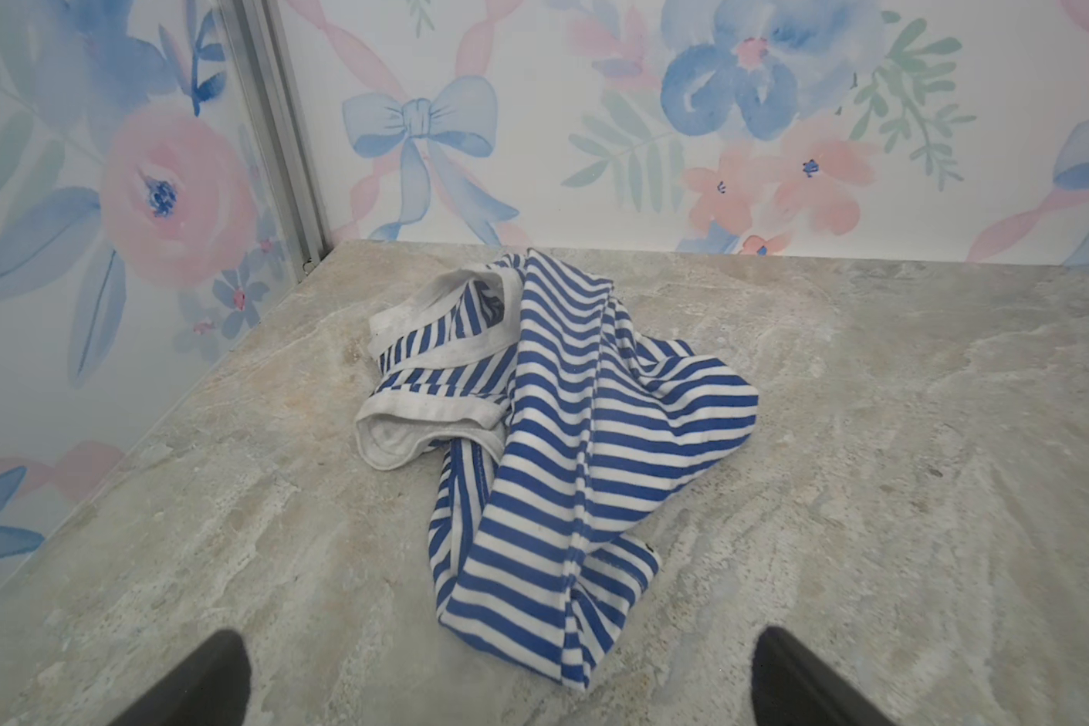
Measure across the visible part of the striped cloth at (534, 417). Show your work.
Real size ≈ 14.9 cm
Opposite edges: (432, 578), (612, 296)
Size in pixels = sqrt((612 - 432)^2 + (578 - 296)^2) = 335 px
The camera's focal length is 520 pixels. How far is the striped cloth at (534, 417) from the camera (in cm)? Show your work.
Distance = focal length * real size / size in pixels = 520 * 14.9 / 335 = 23.1 cm
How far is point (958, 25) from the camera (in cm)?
35.9
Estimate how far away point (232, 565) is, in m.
0.228
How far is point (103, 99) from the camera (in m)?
0.323
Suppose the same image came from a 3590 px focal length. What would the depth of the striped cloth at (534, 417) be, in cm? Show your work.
Distance = focal length * real size / size in pixels = 3590 * 14.9 / 335 = 159.7 cm
